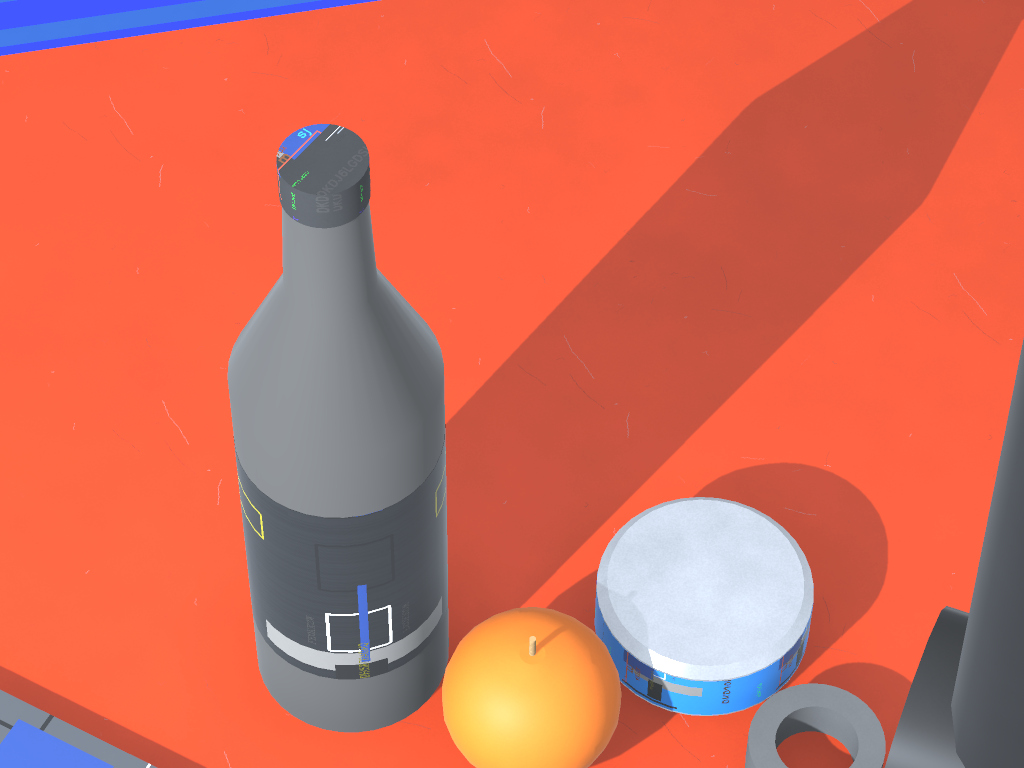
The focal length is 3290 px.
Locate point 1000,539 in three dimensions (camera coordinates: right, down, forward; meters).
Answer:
(0.142, 0.045, 0.956)

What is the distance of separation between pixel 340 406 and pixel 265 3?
5.215ft

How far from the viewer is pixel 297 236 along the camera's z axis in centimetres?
107.4

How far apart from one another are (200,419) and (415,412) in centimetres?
25.2

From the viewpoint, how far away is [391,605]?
121.4cm

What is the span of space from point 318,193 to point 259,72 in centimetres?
44.1

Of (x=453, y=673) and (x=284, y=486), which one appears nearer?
(x=284, y=486)

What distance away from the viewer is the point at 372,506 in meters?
1.158

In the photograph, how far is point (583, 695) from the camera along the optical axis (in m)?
1.227

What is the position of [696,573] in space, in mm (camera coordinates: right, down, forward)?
(72, 74, 1284)

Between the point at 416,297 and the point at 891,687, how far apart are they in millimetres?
271

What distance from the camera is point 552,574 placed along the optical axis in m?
1.325

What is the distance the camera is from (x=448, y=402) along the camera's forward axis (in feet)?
4.510

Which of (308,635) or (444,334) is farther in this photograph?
(444,334)

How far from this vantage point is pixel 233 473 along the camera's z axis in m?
1.353

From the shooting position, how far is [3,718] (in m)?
1.271

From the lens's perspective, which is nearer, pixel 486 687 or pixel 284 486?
pixel 284 486
